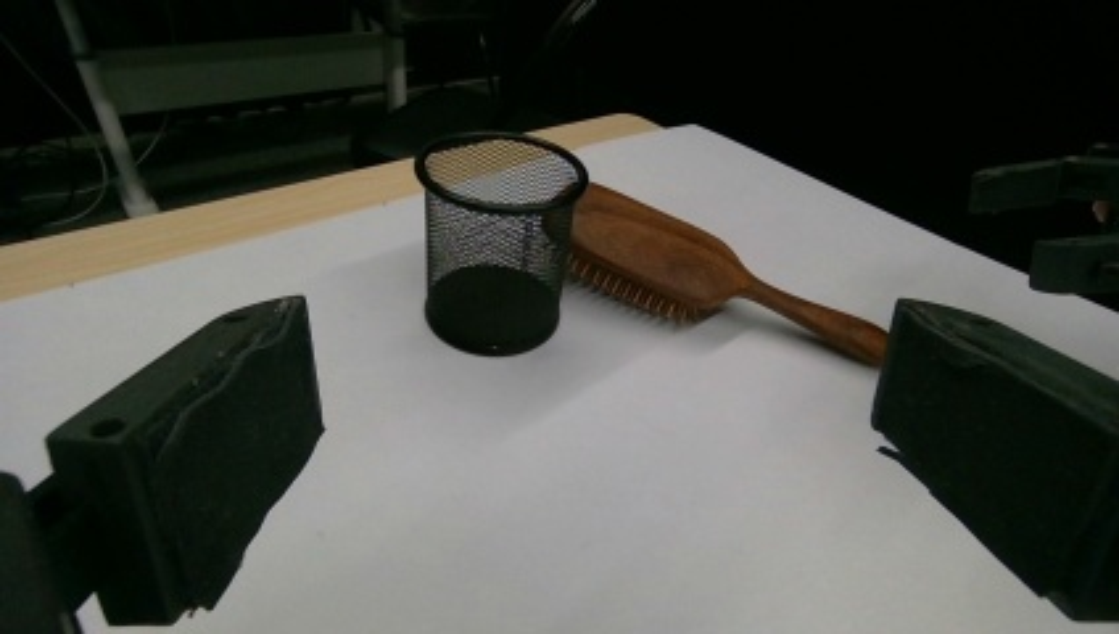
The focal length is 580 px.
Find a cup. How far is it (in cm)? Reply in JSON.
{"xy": [502, 178], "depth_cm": 34.2}
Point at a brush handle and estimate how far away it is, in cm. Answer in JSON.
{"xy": [848, 334], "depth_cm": 35.4}
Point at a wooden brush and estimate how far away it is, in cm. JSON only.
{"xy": [647, 257], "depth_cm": 35.3}
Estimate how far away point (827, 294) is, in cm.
42.3
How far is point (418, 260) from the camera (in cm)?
39.2
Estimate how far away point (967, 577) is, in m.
0.257
